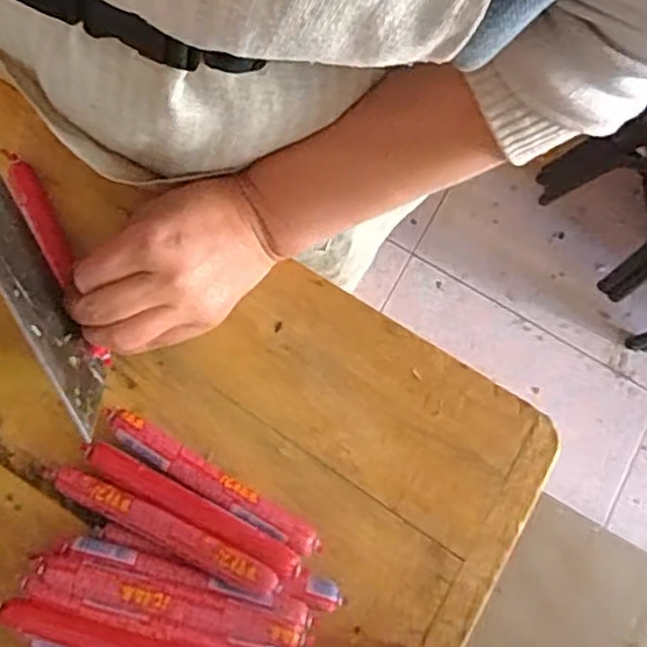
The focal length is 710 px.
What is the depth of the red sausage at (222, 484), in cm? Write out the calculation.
Opposite edges: (107, 417), (317, 550)
Physical size ≈ 14.1 cm
Size in pixels = sqrt((317 - 107)^2 + (550 - 417)^2) = 249 px
Depth = focal length * physical size / size in pixels = 710 * 14.1 / 249 = 40.2 cm
